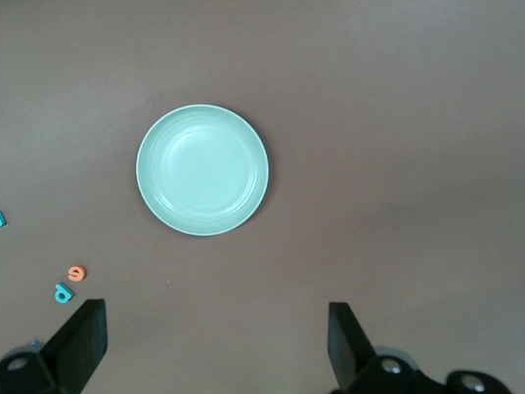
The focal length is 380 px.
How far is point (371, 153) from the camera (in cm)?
58.2
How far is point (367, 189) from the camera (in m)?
0.590
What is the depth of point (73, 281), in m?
0.626
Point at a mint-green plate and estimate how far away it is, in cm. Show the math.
Location: (202, 166)
Edge pixels: (136, 170), (268, 170)
Apparent size = 268 − 136 = 132 px
Actual size ≈ 20.0 cm
Depth = focal length × actual size ÷ apparent size = 380 × 20.0 ÷ 132 = 57.6 cm
